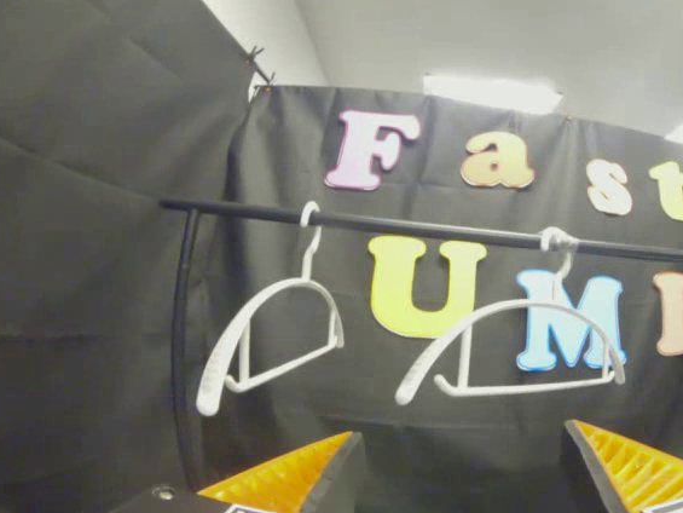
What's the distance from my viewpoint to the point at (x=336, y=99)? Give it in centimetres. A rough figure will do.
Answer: The depth is 127 cm.
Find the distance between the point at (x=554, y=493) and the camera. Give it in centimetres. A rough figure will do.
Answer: 75 cm.
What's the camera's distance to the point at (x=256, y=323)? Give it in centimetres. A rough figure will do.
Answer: I'd say 108 cm.
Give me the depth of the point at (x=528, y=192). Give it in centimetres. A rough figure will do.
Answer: About 109 cm from the camera.
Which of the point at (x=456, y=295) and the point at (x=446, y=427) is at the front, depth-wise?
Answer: The point at (x=446, y=427) is in front.
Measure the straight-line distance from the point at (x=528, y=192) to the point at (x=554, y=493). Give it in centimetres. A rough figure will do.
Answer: Straight line: 104 cm.
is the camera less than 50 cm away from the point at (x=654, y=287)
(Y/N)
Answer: N.
